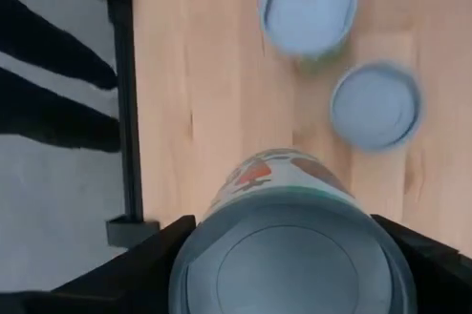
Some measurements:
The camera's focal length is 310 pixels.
<question>What sign is the grey lid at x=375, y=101's horizontal offset from centre if leftward counts as positive, positive or negative? Return JSON.</question>
<answer>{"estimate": "negative"}</answer>
<question>If the grey lid were slid straight up to the top edge of the photo, would it still be in the left half? Return JSON.</question>
<answer>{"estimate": "no"}</answer>
